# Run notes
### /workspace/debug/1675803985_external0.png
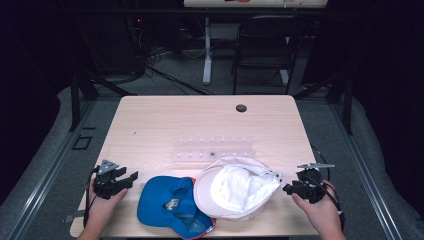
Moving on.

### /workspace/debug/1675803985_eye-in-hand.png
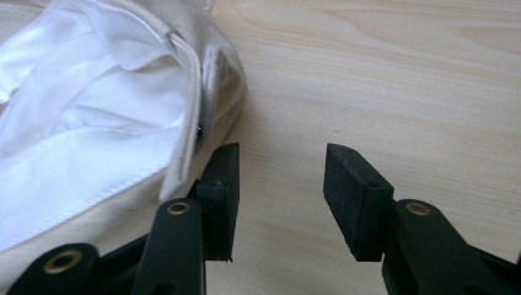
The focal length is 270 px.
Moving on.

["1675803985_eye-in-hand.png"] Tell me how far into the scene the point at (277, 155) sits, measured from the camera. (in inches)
Roughly 6.6 in.
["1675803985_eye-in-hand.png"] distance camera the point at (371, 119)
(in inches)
Roughly 6.5 in.
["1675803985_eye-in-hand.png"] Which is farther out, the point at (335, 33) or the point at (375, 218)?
The point at (335, 33).
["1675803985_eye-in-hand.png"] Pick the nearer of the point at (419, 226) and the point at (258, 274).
The point at (419, 226).
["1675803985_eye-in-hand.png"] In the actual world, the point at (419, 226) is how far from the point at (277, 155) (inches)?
Roughly 4.3 in.
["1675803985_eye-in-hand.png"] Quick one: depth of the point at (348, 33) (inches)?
Roughly 7.2 in.
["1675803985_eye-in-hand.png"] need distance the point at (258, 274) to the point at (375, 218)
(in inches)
Roughly 4.0 in.
